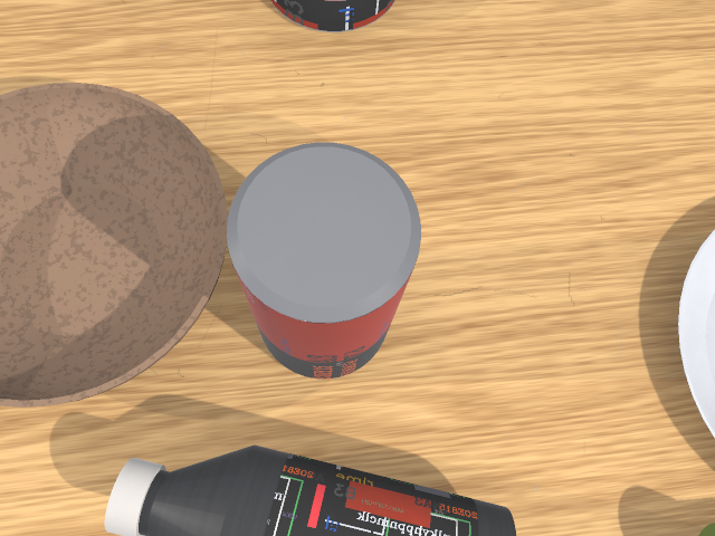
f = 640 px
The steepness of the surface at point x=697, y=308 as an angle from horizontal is 30°.
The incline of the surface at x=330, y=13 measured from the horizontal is 90°.
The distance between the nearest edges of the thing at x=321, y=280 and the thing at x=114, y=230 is 15 mm.
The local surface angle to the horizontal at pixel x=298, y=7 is 90°.
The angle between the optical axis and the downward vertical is 19°.
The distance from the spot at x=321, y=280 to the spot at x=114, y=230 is 172 mm.
